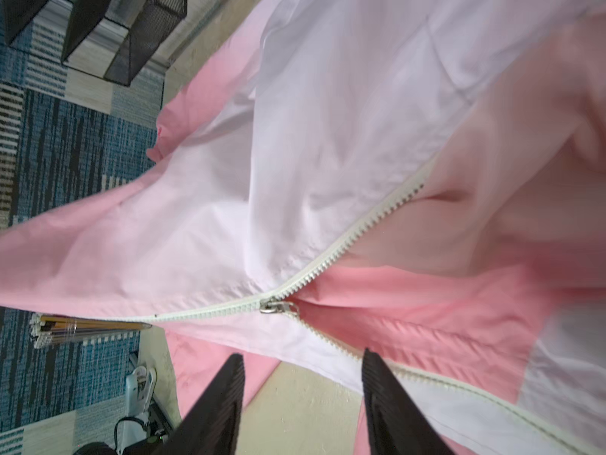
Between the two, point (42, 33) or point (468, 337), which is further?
point (42, 33)

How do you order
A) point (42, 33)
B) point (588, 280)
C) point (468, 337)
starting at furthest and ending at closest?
point (42, 33)
point (468, 337)
point (588, 280)

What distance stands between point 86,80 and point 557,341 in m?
0.87

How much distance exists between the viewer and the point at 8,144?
0.52 metres

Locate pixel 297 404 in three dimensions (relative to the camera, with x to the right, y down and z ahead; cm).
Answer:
(-0.6, 16.5, 25.8)

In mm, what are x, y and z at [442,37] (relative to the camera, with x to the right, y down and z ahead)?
(67, -85, 121)

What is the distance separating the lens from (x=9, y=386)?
538mm

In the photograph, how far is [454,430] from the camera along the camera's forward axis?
0.15 metres

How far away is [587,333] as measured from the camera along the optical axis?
112mm

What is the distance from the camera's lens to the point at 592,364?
10.9 centimetres

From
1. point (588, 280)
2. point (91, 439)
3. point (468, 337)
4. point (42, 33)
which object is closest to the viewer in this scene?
point (588, 280)

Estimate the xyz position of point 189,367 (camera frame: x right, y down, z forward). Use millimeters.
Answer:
(-150, 172, 339)

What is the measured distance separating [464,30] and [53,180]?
2.542 feet

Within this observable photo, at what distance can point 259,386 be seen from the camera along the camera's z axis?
0.982ft

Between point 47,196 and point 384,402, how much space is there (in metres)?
0.77

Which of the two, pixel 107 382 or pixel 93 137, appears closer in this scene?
pixel 93 137

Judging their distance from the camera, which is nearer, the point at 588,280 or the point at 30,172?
the point at 588,280

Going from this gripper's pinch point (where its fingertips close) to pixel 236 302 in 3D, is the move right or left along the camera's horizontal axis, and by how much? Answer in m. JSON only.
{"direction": "left", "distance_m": 0.045}

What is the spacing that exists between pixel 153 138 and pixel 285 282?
719 mm

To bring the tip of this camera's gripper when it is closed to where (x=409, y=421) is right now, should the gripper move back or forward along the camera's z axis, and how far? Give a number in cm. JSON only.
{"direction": "back", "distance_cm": 3.1}

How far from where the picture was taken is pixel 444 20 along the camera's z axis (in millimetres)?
121

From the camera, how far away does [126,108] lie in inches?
25.82

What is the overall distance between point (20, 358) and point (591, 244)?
2.907 ft

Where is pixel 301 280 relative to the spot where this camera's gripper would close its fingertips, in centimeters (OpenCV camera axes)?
(0.0, -1.9, 6.5)

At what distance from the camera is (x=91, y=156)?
0.61 meters

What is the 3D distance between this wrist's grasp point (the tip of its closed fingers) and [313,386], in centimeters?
17.9

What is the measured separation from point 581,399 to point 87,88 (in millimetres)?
881
